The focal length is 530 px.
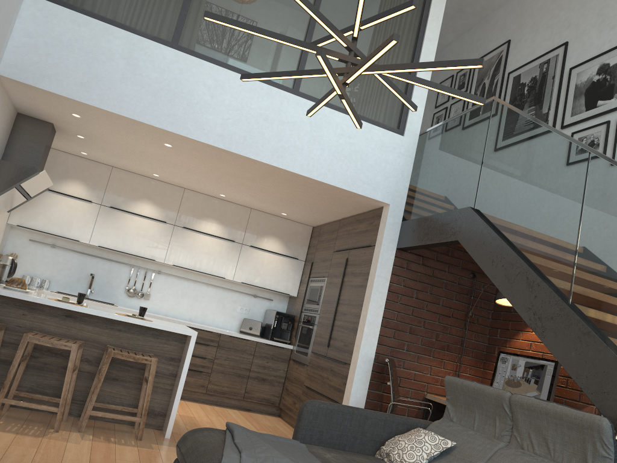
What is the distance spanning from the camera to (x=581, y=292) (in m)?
3.01

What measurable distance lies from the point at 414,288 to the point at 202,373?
2674 mm

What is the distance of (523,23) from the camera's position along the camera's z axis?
20.6 feet

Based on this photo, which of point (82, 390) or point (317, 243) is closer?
point (82, 390)

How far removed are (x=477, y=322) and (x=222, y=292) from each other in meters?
3.20

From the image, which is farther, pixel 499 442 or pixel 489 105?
pixel 489 105

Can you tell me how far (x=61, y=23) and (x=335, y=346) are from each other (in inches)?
148

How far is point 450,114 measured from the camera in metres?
7.26

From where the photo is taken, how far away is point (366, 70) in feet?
6.90

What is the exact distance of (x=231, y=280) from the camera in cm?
662

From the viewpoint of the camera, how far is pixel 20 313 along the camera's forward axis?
13.6ft

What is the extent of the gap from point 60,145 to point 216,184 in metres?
1.74

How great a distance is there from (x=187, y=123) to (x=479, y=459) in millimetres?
3319

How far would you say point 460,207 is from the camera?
4.36 m

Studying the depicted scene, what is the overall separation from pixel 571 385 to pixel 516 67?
12.0ft

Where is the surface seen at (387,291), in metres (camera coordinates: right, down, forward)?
(0.74, 0.56, 5.02)

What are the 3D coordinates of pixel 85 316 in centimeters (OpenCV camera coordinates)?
(-180, 69, 431)

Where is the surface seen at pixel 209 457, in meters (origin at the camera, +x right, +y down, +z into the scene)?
(-0.46, 1.05, 2.49)

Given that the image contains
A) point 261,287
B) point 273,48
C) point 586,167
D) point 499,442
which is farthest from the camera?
point 261,287

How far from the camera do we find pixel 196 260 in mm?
6490

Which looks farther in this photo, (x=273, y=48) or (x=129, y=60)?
(x=273, y=48)

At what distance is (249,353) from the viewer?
20.8 feet

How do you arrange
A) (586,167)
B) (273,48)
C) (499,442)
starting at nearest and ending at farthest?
1. (499,442)
2. (586,167)
3. (273,48)
